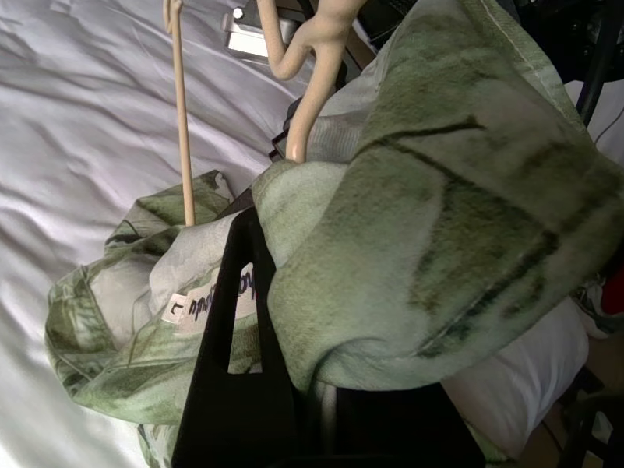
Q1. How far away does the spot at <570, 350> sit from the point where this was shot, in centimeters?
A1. Looking through the camera, the spot at <570, 350> is about 59.2 centimeters away.

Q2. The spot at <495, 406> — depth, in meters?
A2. From the viewpoint of this photo, the spot at <495, 406> is 0.493 meters away.

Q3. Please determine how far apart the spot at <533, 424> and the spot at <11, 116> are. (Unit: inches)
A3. distance from the spot at <533, 424> to the spot at <11, 116> is roughly 22.6 inches

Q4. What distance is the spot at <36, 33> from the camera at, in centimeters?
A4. The spot at <36, 33> is at a depth of 49.2 centimeters.

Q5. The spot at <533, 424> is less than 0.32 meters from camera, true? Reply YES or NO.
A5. NO

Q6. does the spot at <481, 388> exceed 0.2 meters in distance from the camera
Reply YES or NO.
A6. YES

